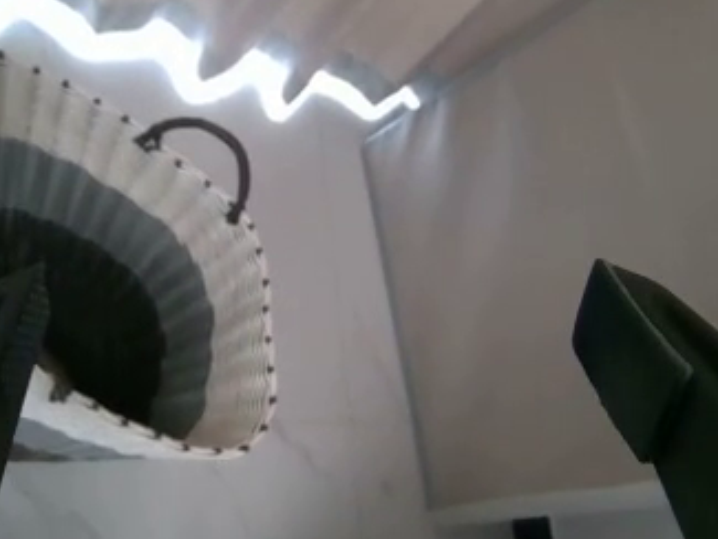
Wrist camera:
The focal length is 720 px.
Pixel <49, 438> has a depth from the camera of 0.787 meters.
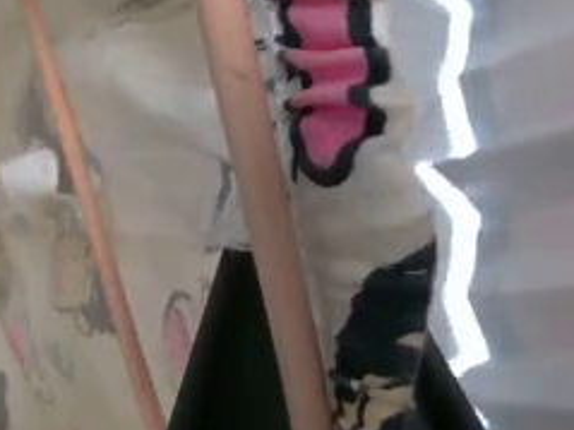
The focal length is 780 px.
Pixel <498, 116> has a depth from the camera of 1.396 meters.
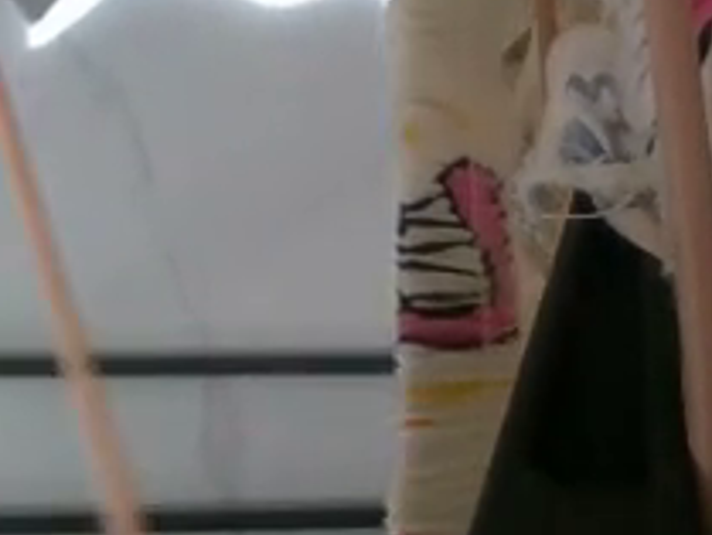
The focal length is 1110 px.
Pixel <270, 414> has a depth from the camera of 1.091 meters.
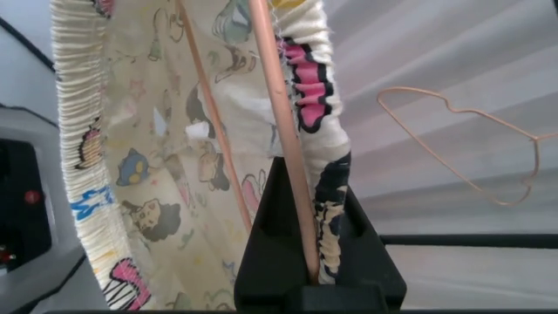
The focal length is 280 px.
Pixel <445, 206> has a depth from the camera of 0.959 meters.
